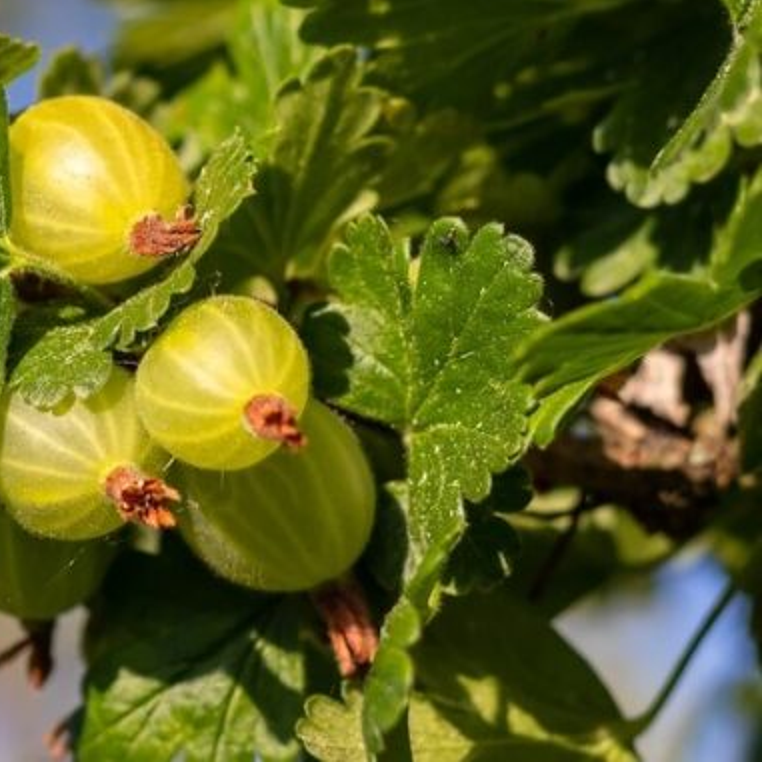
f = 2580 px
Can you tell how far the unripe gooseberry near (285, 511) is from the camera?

224mm

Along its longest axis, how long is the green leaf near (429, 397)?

47mm

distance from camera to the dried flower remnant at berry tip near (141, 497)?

219mm

